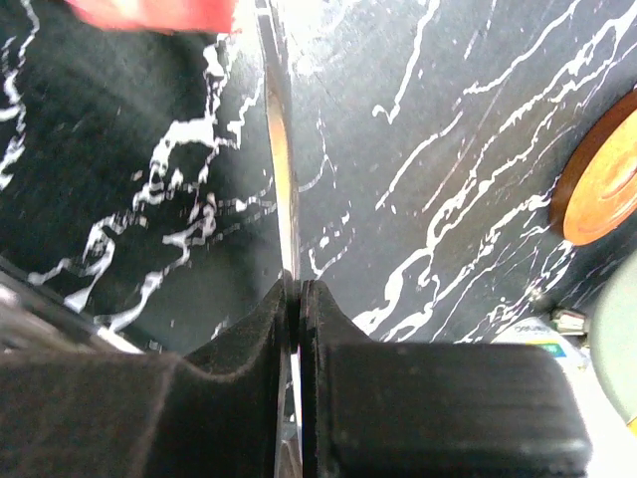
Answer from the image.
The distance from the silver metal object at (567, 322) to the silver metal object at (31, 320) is 382 mm.
